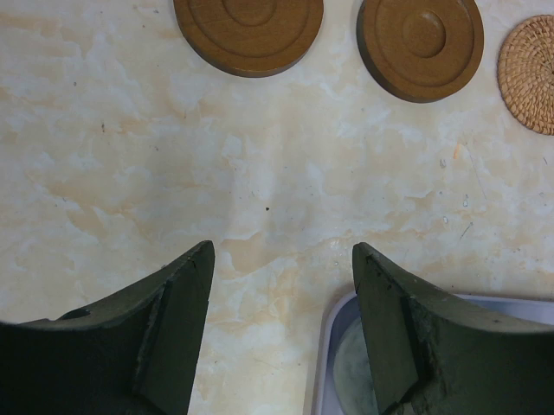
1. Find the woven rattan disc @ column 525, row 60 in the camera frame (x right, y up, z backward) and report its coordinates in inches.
8.5, 5.1, -11.6
